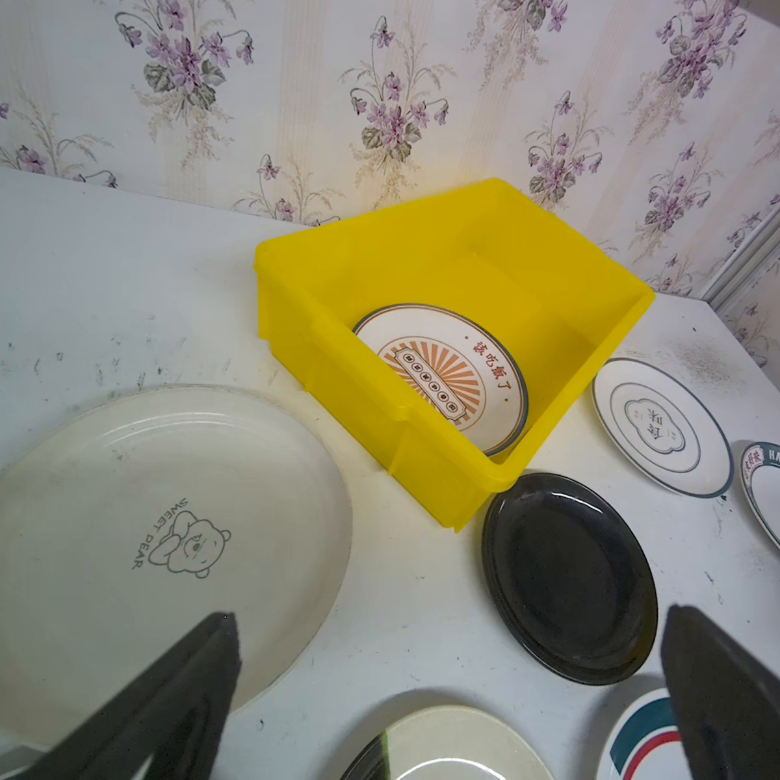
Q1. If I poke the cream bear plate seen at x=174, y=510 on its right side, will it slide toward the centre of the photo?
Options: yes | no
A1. no

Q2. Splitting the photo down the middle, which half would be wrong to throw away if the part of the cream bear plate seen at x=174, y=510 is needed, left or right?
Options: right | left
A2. left

